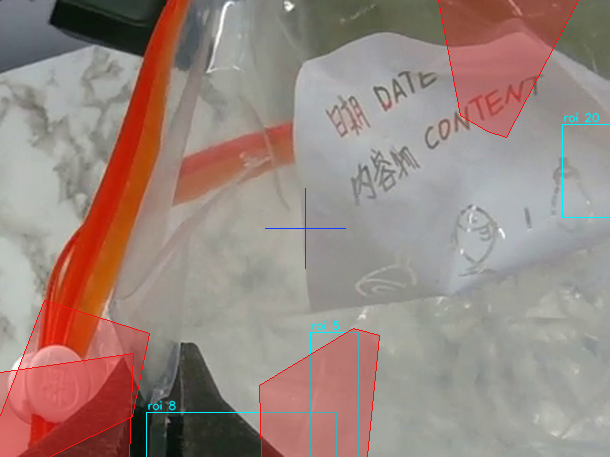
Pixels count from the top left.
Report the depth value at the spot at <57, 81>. 65.4 cm
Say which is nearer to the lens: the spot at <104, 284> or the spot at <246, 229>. the spot at <104, 284>
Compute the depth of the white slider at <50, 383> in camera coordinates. 12.4 cm
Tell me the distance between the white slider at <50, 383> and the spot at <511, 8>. 13.2 cm
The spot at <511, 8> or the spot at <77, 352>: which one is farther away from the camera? the spot at <511, 8>
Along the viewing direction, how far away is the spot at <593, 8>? 16.7 cm
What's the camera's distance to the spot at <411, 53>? 16.0 cm
